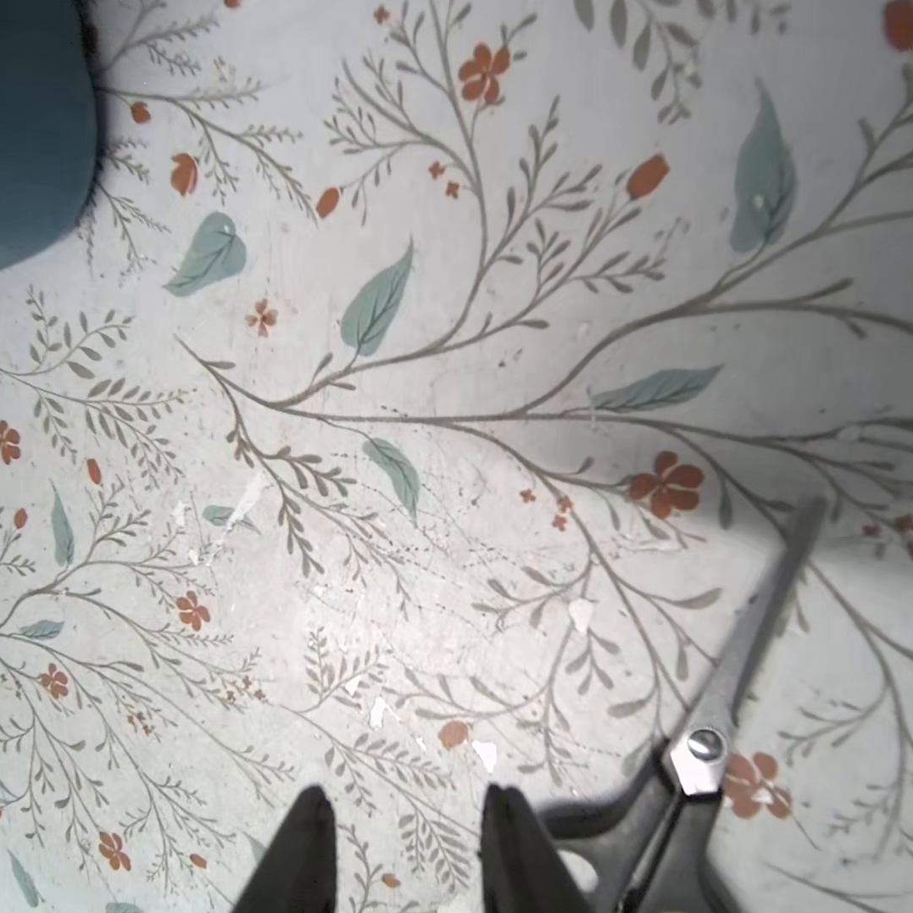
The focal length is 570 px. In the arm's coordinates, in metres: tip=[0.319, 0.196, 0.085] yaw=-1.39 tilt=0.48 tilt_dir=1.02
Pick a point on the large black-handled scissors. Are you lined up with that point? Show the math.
Large black-handled scissors: at (640, 835)
Where the gripper would land: (514, 642)
Error right in the image ~ 0.037 m
Error up in the image ~ -0.042 m
Image right, in the arm's axes = (cos(yaw), sin(yaw)) = (cos(-1.39), sin(-1.39)) = (0.180, -0.984)
Image up, in the arm's axes = (-sin(yaw), cos(yaw)) = (0.984, 0.180)
Move = error right * image right + error up * image up = 0.037 * (0.180, -0.984) + (-0.042) * (0.984, 0.180) = (-0.035, -0.044) m
Goal = tip + move = (0.319, 0.196) + (-0.035, -0.044) = (0.284, 0.152) m
Distance to move = sqrt((-0.035)**2 + (-0.044)**2) = 0.056 m
Lined up (within 0.02 m)? 0.056 >= 0.02, so no
